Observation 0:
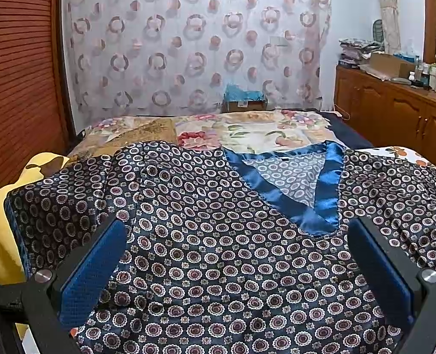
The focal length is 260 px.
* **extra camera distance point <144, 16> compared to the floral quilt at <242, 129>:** 14.6 inches
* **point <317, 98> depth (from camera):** 82.8 inches
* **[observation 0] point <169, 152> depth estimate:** 15.1 inches
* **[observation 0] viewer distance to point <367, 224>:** 3.8 inches
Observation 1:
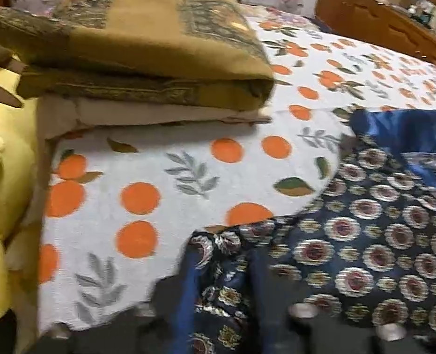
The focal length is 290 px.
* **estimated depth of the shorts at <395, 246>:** 5.0 inches
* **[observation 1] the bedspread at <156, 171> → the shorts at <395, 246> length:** 5.3 inches
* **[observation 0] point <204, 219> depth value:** 12.5 inches
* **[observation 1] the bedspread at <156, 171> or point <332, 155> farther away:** point <332, 155>
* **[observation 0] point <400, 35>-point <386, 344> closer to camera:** point <386, 344>
